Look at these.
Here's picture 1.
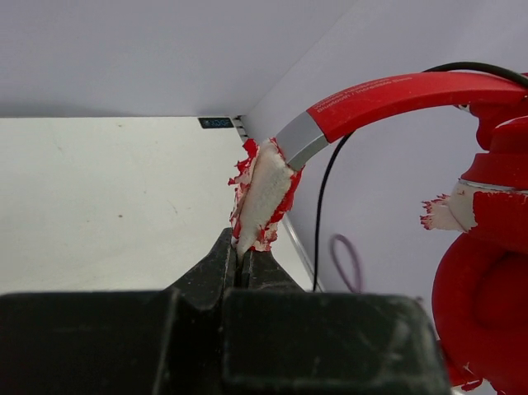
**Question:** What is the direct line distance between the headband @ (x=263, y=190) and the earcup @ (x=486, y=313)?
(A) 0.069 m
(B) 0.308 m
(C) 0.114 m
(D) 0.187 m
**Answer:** (C) 0.114 m

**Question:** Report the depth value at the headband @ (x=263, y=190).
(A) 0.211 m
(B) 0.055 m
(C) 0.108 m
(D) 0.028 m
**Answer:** (C) 0.108 m

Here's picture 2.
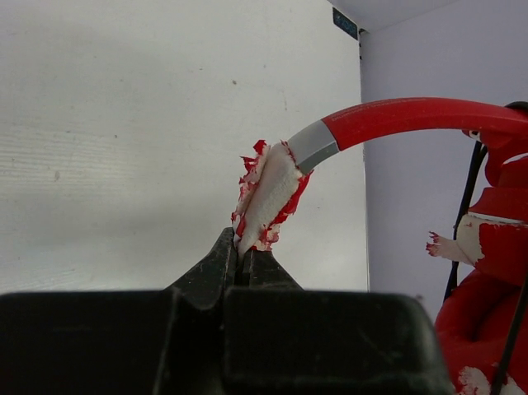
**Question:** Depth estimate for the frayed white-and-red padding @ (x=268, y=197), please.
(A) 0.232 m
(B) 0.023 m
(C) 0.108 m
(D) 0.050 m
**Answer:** (C) 0.108 m

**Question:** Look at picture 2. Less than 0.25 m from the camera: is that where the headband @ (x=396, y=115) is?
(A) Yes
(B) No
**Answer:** (A) Yes

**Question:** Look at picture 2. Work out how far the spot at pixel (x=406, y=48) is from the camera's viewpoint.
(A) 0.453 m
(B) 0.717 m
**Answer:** (B) 0.717 m

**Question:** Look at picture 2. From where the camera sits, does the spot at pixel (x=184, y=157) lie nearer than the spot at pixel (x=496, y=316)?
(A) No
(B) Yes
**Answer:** (A) No

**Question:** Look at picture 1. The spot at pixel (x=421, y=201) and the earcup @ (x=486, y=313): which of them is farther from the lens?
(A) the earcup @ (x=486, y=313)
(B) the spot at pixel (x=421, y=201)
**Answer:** (B) the spot at pixel (x=421, y=201)

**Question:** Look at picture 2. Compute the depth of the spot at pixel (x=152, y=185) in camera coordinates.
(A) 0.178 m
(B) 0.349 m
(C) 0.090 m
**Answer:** (B) 0.349 m

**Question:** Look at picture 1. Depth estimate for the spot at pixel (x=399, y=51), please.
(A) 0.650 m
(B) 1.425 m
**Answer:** (A) 0.650 m

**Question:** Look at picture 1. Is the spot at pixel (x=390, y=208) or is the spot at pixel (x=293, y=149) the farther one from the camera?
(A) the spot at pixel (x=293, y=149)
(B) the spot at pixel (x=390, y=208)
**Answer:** (B) the spot at pixel (x=390, y=208)

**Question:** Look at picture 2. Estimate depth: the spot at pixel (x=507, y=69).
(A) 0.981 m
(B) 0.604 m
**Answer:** (B) 0.604 m

